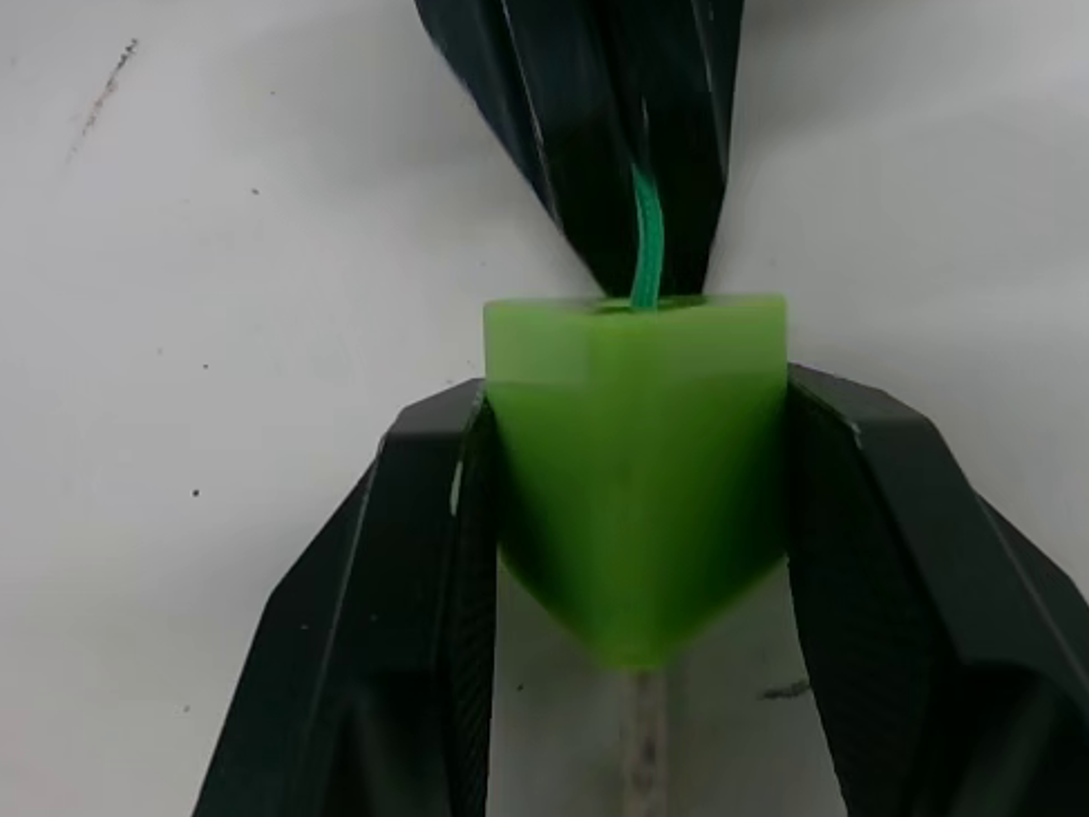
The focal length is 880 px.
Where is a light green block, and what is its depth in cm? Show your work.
Pixel: (640, 419)
Endpoints: (635, 312), (642, 665)
Apparent size = √((642 - 635)² + (665 - 312)²) = 353 px
True size ≈ 3.1 cm
Distance = focal length × true size / apparent size = 880 × 3.1 / 353 = 7.7 cm
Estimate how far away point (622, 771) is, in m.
0.088
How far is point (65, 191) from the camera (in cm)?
11.2
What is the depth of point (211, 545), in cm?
9.8
